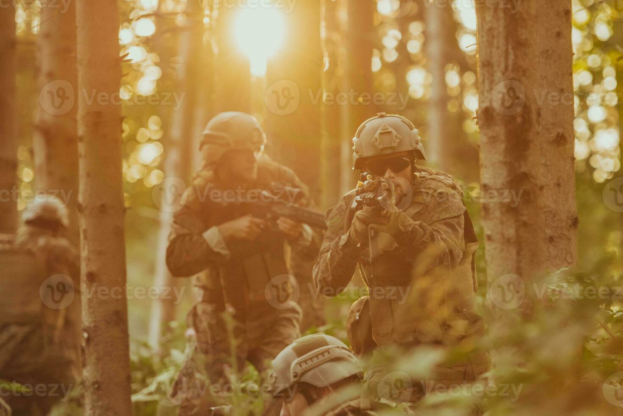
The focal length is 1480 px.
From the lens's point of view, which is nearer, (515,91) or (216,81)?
(515,91)

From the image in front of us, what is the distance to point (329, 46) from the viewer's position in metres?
24.9

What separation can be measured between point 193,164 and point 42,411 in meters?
15.7

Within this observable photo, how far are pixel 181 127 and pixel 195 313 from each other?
54.0 feet

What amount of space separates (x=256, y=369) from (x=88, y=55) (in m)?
3.28

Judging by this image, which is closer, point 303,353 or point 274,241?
point 303,353

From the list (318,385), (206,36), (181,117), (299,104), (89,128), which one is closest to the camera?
(318,385)

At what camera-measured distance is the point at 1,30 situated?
17016 millimetres

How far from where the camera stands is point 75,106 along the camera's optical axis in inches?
653

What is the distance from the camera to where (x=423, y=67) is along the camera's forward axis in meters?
43.6

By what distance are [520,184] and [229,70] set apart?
1228 cm

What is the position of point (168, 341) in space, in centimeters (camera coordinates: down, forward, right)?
(194, 2145, -208)

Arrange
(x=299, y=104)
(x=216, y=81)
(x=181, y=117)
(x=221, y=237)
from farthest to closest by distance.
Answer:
1. (x=181, y=117)
2. (x=216, y=81)
3. (x=299, y=104)
4. (x=221, y=237)

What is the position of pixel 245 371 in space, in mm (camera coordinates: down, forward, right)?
(1398, 12703, -569)

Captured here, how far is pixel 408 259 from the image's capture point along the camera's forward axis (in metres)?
8.15

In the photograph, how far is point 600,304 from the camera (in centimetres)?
340

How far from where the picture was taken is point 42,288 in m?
15.7

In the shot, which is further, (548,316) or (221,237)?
(221,237)

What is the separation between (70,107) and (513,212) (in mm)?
9705

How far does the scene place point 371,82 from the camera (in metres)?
18.8

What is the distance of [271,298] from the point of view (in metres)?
12.1

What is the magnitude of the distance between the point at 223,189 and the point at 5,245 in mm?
4394

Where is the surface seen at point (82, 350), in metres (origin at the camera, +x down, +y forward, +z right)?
(0.97, 10.09, -1.56)
